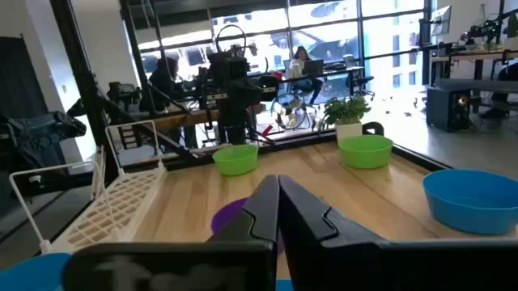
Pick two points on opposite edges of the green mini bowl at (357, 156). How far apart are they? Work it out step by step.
True size ≈ 10.3 cm
Edge pixels: (341, 151), (391, 151)
Apparent size = 391 − 341 = 50 px
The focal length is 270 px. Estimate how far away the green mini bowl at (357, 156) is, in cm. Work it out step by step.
Distance = focal length × true size ÷ apparent size = 270 × 10.3 ÷ 50 = 55.6 cm
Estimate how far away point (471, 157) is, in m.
2.352
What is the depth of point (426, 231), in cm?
35.8
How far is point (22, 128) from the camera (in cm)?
68.3
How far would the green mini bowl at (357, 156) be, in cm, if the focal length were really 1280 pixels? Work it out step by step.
Distance = focal length × true size ÷ apparent size = 1280 × 10.3 ÷ 50 = 263.7 cm
